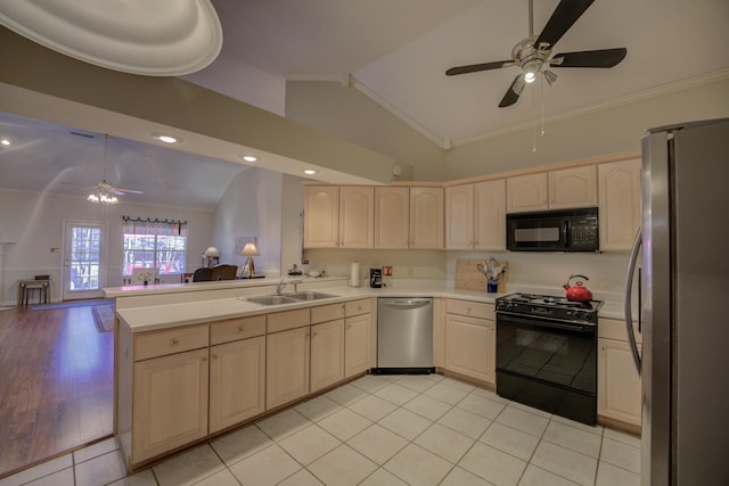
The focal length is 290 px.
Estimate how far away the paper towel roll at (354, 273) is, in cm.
364.8
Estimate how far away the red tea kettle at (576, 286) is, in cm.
257.0
